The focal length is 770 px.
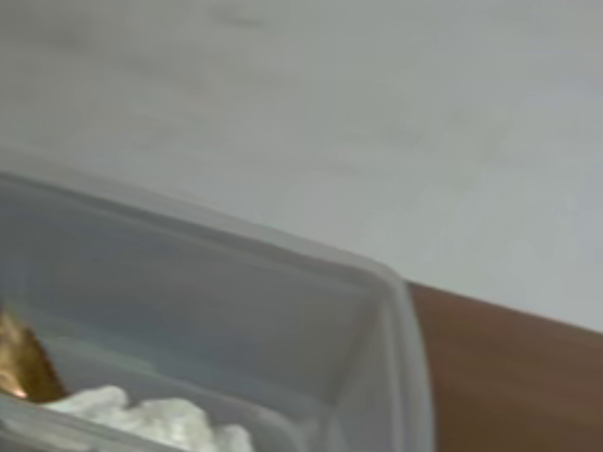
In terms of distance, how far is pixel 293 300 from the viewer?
0.410 m

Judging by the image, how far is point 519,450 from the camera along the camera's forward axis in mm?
480

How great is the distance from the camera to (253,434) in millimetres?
409

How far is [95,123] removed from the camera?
599 mm

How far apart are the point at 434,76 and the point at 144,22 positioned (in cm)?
22.1

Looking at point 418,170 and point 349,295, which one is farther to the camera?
point 418,170

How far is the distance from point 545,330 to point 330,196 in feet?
0.684

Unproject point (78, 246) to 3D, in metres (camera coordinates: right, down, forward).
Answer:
(-0.122, 0.011, 0.409)

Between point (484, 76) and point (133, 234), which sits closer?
point (133, 234)

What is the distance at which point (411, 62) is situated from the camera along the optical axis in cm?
58.3

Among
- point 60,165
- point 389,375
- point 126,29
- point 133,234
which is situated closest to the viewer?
point 389,375

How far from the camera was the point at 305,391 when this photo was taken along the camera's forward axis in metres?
0.436

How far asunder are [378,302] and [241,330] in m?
0.079

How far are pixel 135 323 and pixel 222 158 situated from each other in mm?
215

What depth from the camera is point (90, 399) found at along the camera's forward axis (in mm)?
339

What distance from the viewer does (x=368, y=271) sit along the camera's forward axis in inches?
15.65

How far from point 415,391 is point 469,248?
34.8cm

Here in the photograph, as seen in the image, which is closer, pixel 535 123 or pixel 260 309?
pixel 260 309

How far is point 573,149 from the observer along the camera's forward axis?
2.005 ft

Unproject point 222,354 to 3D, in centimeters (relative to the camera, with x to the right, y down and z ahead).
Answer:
(-4.6, 7.3, 43.2)

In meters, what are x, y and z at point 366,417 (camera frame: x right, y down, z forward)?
(0.030, 0.091, 0.366)

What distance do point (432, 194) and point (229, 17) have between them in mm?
212

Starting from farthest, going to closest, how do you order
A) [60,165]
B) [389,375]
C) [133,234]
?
[60,165] > [133,234] > [389,375]
